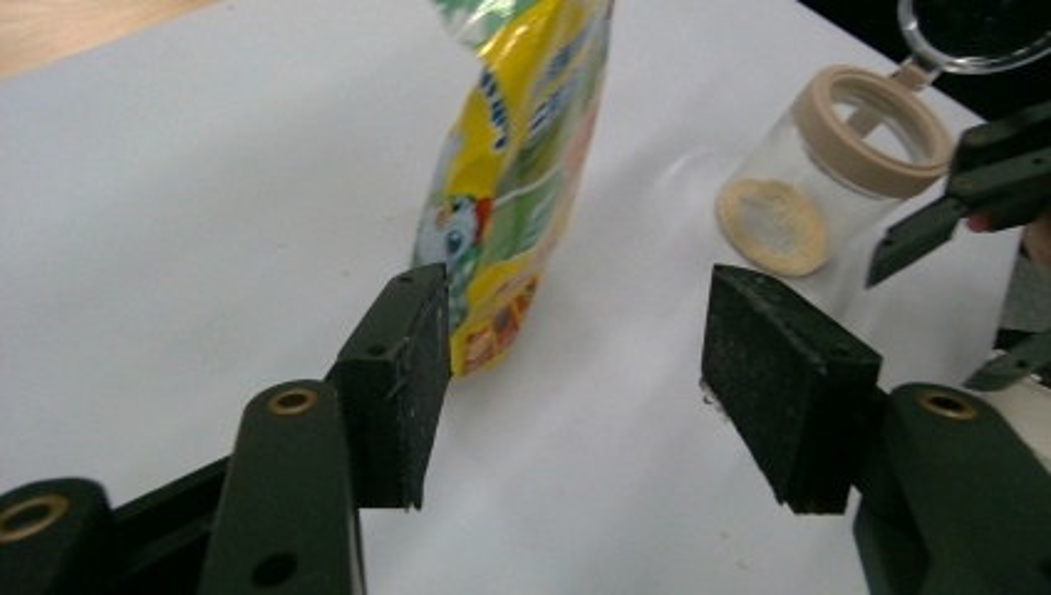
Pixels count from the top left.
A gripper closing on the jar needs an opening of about 7.2 cm.
